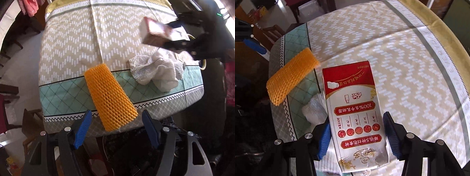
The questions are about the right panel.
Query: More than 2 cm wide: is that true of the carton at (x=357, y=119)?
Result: yes
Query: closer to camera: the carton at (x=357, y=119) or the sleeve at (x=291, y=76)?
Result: The carton is the nearer one.
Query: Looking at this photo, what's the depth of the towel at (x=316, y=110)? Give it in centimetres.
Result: Its depth is about 19 cm.
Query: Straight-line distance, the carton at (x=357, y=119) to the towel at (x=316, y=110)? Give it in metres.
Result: Just about 0.12 m.
